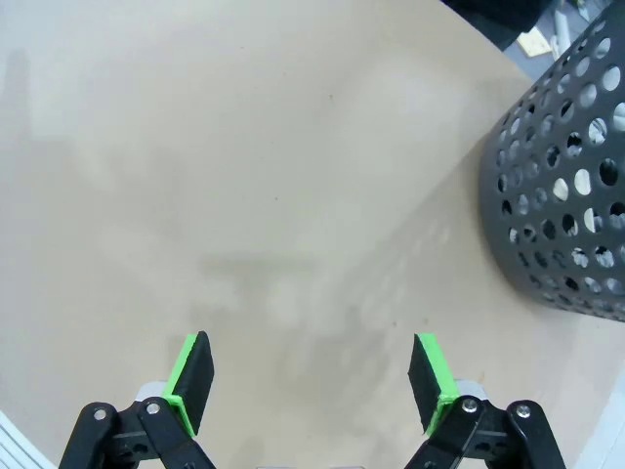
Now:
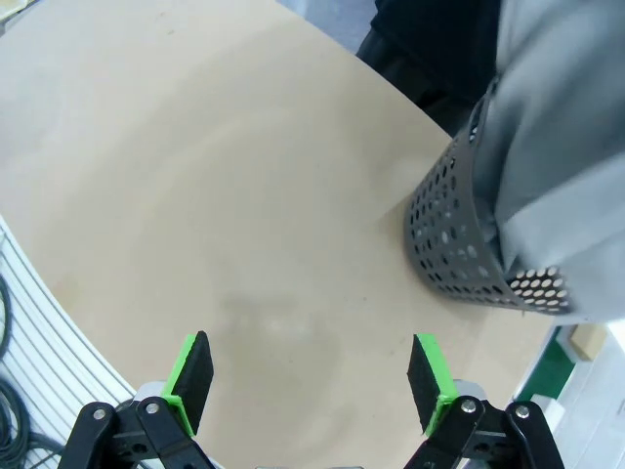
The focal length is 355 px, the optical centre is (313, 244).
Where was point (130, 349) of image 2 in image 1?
[53, 426]
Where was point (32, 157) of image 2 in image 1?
out of view
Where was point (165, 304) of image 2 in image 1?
[89, 357]
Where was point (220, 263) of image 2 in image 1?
[170, 281]
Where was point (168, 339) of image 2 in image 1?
hidden
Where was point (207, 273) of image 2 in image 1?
[149, 300]
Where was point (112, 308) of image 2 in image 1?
[19, 364]
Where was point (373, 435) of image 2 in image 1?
out of view
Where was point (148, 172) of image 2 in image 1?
[53, 135]
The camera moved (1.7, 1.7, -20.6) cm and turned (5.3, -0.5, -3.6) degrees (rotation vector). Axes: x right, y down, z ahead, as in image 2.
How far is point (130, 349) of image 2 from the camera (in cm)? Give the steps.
Same point in image 1: (53, 426)
Lens distortion: too large to triangulate
Estimated depth ≈ 39.4 cm
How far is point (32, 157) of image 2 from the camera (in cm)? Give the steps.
Same point in image 1: out of view, so can't triangulate
Estimated depth ≈ 41.2 cm
